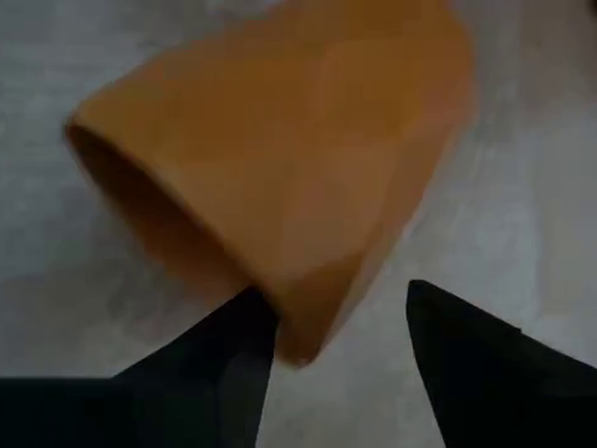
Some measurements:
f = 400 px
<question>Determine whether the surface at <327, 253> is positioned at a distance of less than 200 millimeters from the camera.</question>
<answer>Yes.</answer>
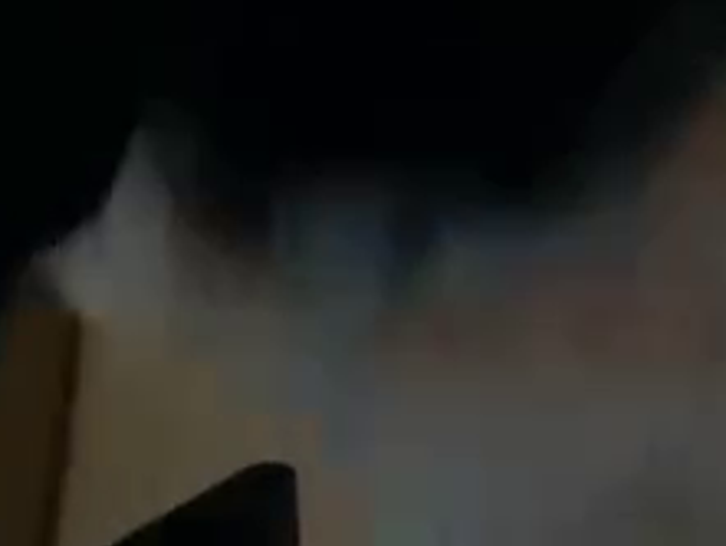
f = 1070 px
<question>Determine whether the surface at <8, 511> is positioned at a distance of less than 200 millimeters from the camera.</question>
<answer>No.</answer>
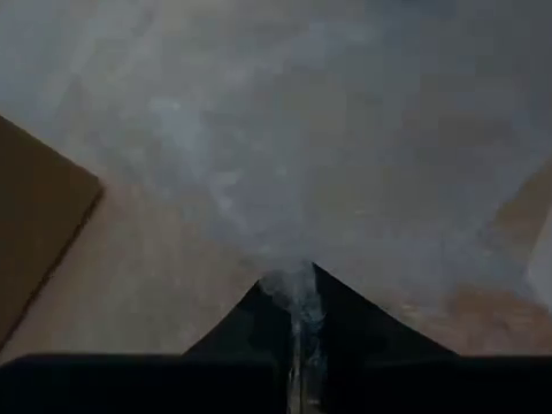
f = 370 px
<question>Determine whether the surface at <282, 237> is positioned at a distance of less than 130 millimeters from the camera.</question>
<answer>No.</answer>
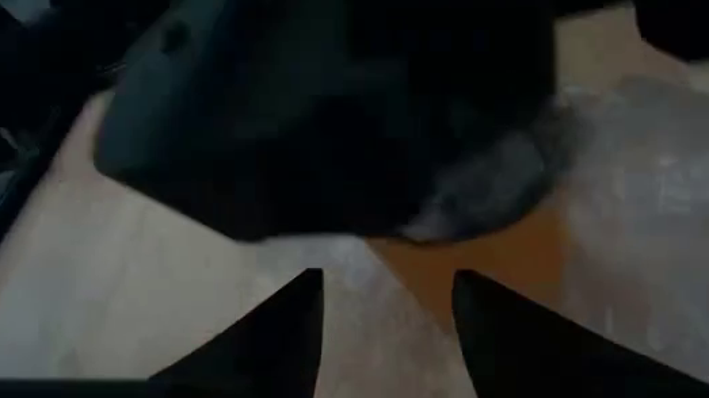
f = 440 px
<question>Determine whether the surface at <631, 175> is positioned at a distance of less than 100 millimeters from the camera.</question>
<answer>No.</answer>
